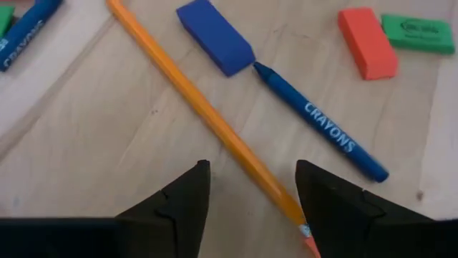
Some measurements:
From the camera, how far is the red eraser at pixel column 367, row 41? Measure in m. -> 0.140 m.
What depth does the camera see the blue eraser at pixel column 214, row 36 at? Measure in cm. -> 13.0 cm.
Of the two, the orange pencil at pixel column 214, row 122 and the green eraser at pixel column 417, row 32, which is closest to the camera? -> The orange pencil.
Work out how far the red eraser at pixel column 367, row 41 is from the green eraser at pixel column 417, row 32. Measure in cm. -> 3.7 cm.
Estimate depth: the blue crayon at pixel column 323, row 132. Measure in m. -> 0.122 m.
